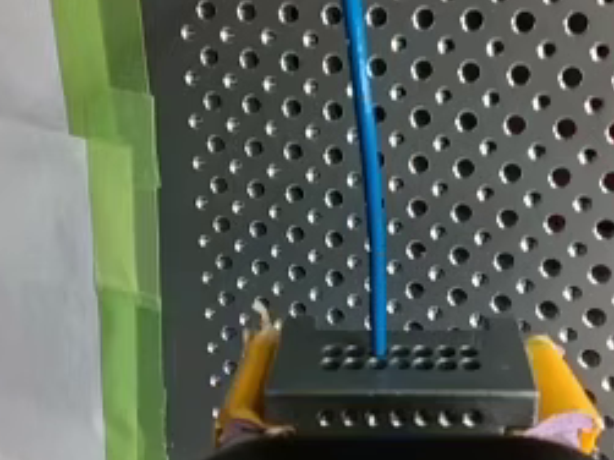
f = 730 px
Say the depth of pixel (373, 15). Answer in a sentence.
I'd estimate 12.2 inches.
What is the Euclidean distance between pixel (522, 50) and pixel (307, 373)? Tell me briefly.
About 8.5 inches.
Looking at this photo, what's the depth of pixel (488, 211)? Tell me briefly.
Around 12.2 inches.
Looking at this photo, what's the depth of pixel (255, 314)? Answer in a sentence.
Its depth is about 14.9 inches.
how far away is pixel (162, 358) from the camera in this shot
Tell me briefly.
About 16.3 inches from the camera.
